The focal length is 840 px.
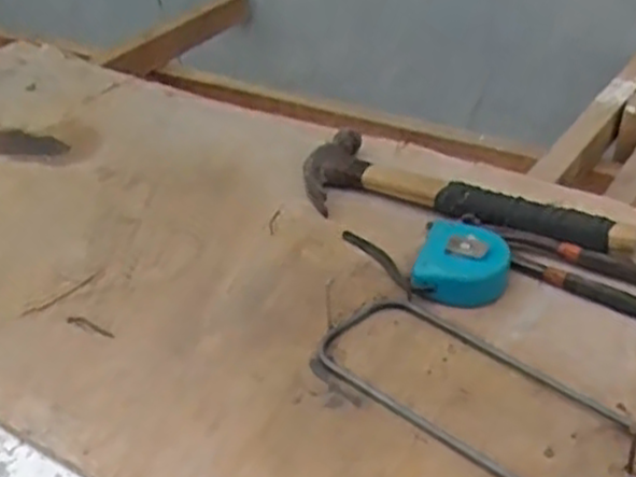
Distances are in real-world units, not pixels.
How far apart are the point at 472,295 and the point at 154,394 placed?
0.272 metres

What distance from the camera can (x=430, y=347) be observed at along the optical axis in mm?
670

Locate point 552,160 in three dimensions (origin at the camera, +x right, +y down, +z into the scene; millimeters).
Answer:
(301, -100, 1066)

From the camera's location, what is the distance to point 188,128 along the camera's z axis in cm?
98.9

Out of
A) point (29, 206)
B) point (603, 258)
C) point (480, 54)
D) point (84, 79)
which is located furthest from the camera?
point (480, 54)

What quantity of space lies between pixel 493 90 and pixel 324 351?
985 mm

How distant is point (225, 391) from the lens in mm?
639

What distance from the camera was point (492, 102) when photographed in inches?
60.53

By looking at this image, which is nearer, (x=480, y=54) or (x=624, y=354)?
(x=624, y=354)

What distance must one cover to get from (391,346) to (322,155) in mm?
274

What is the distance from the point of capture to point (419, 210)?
2.690ft

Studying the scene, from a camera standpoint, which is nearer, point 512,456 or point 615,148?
point 512,456

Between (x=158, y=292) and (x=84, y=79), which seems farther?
(x=84, y=79)

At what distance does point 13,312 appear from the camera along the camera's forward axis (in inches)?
28.57

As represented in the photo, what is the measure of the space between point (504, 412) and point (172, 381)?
0.252 m

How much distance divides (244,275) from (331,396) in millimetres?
171

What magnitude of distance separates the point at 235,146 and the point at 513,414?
46.2cm

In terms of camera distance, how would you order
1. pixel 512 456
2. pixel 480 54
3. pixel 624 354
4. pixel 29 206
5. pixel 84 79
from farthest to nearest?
1. pixel 480 54
2. pixel 84 79
3. pixel 29 206
4. pixel 624 354
5. pixel 512 456

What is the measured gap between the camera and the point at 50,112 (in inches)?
41.56

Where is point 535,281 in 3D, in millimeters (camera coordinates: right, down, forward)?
(190, 38, 725)

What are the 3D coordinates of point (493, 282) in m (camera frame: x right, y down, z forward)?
(0.149, 0.038, 0.708)

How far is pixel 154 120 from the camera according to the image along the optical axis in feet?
3.332

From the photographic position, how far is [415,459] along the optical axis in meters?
0.582
